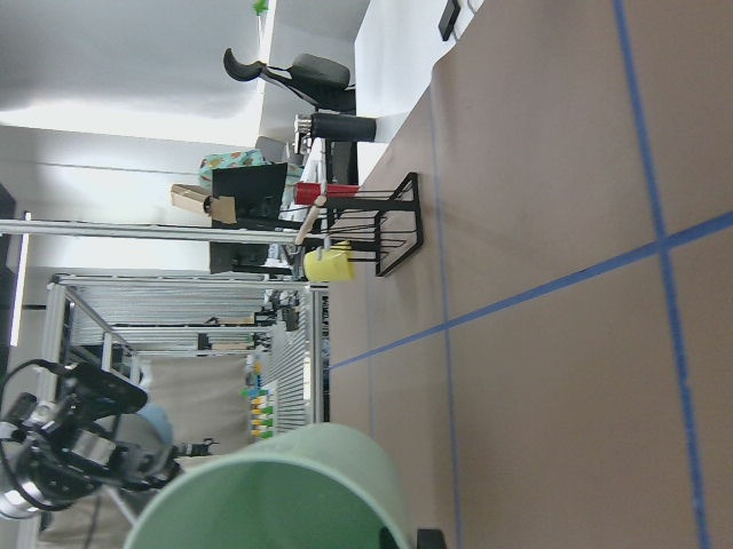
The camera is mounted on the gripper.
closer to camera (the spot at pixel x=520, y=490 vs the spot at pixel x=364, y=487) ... spot at pixel x=364, y=487
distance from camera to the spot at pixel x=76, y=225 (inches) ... 59.0
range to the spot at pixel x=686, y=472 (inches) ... 15.2
